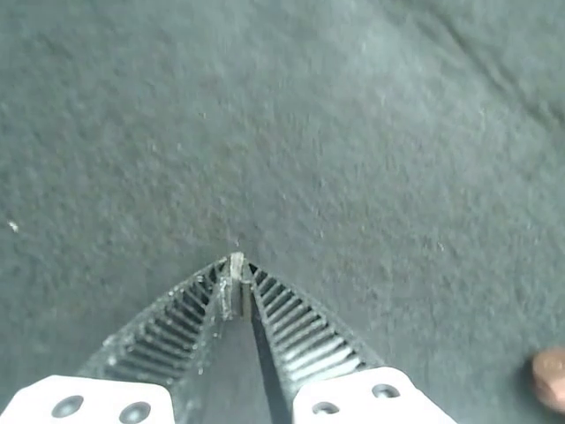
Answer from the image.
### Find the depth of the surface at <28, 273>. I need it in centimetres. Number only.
13.2

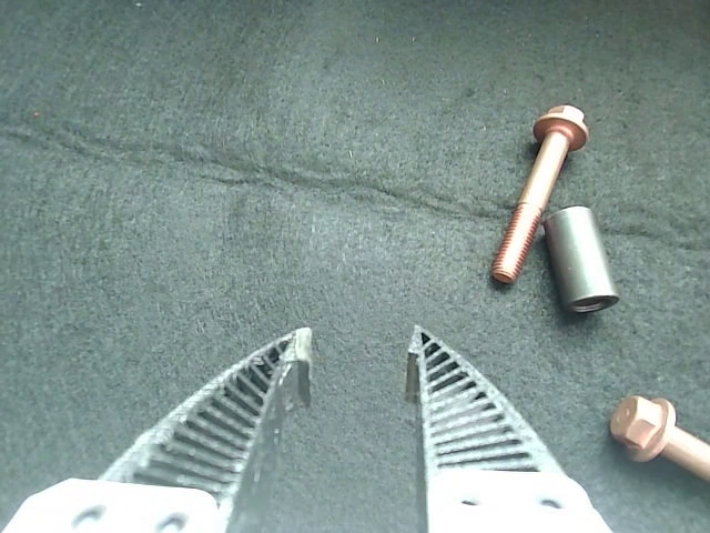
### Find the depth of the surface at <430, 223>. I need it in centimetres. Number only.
18.2

